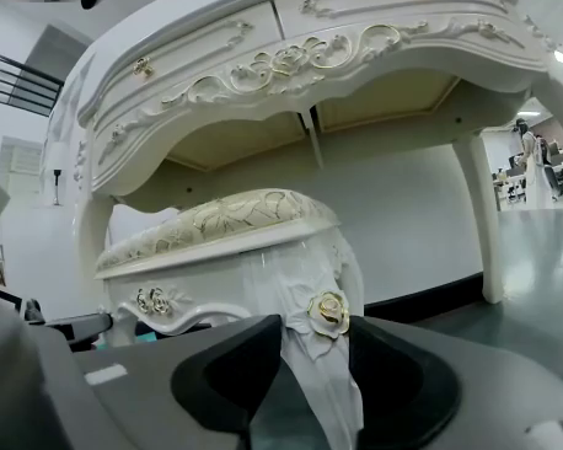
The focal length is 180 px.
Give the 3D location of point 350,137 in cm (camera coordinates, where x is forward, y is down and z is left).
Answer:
(42.0, -22.4, -16.9)

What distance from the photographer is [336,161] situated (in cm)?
44.9

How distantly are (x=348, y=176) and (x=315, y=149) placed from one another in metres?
0.160

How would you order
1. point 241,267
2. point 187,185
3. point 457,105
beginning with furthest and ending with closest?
1. point 187,185
2. point 457,105
3. point 241,267

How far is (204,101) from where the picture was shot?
0.180 metres

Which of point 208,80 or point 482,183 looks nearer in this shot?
point 208,80

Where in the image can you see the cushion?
(218, 221)

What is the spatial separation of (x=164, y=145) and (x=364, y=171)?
48.5 centimetres

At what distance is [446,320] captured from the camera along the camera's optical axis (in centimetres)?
38.7

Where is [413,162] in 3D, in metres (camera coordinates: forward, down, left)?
(0.449, -0.189, -0.386)

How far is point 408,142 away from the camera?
1.280 ft

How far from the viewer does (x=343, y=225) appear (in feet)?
1.710

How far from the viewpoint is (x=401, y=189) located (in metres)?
0.467

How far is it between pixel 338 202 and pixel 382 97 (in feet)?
0.982

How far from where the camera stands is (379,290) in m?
0.499

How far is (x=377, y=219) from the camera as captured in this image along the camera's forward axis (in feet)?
1.615

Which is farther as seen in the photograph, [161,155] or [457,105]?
[457,105]

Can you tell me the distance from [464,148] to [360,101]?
0.336 metres
